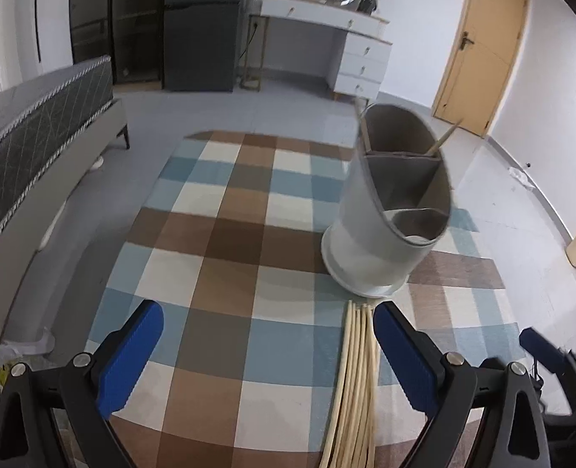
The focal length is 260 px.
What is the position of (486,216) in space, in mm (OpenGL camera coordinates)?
(1114, 92, -1150)

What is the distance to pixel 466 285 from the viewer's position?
0.323 meters

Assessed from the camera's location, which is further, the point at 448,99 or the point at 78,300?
the point at 448,99

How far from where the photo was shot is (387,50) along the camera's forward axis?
1.384 m

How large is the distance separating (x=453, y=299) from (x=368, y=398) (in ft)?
0.624

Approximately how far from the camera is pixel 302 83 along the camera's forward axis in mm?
1939

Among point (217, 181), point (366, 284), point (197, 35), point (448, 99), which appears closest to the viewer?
point (366, 284)

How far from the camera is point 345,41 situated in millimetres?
1360

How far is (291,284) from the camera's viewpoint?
0.281m

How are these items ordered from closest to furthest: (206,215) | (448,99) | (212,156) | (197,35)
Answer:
1. (206,215)
2. (212,156)
3. (197,35)
4. (448,99)

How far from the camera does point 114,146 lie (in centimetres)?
97.5

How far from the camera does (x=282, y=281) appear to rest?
280 mm

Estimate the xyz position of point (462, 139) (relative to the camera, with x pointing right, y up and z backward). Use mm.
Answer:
(1691, 890, -1992)

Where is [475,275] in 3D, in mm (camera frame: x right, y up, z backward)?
(302, -66, -339)

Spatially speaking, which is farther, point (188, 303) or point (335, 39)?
point (335, 39)

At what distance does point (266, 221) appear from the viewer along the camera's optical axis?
33.5cm

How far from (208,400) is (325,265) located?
18.7 centimetres

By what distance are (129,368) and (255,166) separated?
0.377 m

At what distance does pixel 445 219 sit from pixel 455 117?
9.435ft

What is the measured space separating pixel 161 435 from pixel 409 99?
278.2 cm

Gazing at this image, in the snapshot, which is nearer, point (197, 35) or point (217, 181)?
point (217, 181)

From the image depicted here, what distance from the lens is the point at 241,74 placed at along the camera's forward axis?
1.804 meters

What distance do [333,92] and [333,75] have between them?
5.21 inches
